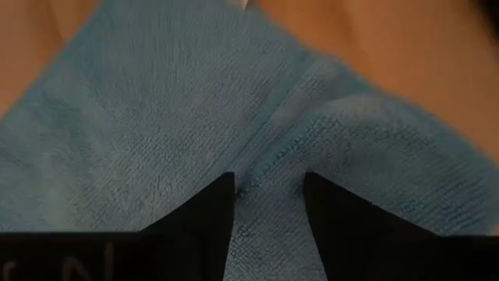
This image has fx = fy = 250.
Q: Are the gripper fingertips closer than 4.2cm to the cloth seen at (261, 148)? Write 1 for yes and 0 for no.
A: 1
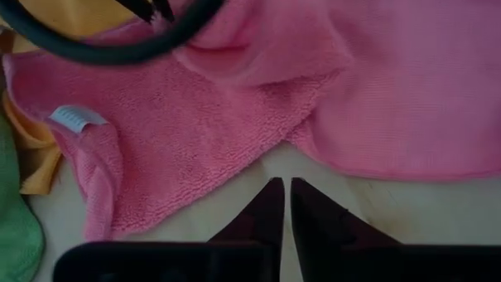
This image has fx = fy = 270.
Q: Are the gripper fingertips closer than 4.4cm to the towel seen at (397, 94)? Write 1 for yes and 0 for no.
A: 0
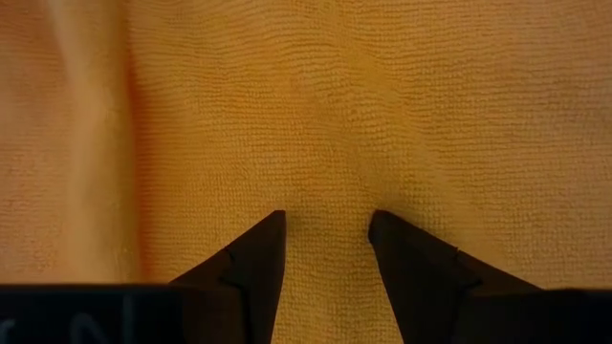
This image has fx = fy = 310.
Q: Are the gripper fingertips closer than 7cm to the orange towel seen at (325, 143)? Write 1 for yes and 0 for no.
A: 1
